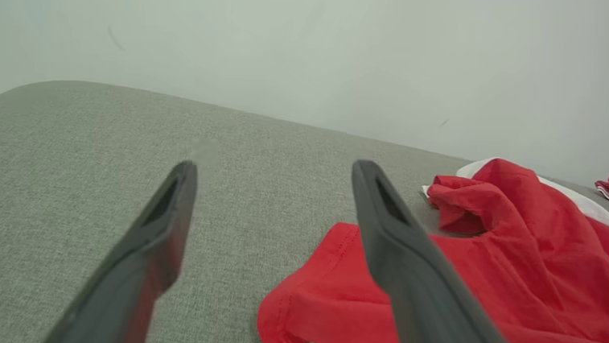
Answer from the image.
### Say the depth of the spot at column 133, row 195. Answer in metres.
0.272 m

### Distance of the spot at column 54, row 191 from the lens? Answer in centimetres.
25.9 cm

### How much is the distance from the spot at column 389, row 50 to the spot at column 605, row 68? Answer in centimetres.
34.5 cm

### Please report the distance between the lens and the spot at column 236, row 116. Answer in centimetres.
44.4 cm

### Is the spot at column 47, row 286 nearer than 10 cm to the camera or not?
Nope

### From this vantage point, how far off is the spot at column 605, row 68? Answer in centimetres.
63.0 cm

